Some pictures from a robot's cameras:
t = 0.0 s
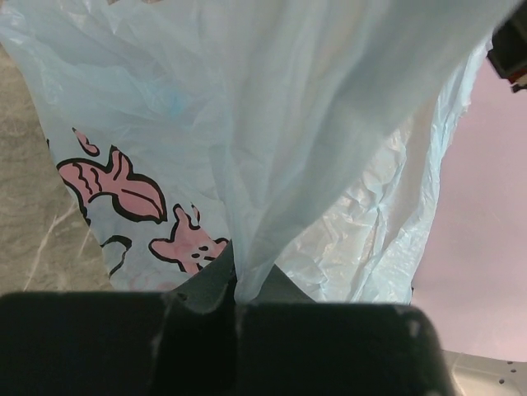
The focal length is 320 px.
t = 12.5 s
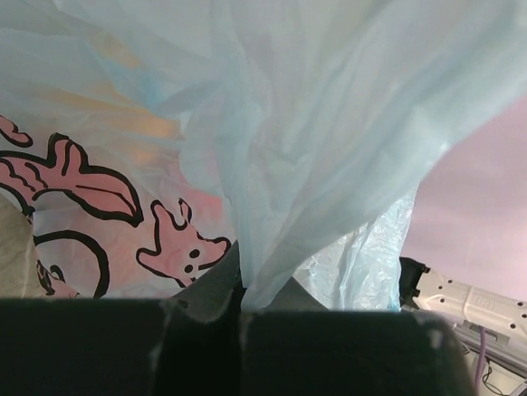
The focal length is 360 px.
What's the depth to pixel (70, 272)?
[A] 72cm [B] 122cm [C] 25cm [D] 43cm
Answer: [C]
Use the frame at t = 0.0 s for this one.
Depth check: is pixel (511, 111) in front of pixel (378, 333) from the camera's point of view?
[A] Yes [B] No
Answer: [B]
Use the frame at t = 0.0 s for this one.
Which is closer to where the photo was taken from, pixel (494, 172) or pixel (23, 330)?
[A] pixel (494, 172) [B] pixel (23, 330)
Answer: [B]
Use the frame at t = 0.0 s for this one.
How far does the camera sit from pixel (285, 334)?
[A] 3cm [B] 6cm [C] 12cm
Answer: [A]
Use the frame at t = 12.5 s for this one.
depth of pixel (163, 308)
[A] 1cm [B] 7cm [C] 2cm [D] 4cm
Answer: [D]
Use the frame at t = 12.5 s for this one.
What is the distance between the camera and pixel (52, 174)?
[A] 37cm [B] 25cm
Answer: [B]
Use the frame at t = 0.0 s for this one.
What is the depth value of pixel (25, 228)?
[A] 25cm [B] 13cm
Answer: [A]
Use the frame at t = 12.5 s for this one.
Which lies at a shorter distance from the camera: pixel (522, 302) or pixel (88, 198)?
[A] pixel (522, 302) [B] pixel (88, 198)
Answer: [B]
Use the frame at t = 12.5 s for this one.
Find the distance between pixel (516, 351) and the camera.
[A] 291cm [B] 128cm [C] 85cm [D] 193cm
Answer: [C]
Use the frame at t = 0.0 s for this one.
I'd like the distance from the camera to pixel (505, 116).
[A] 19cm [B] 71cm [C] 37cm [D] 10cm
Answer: [B]
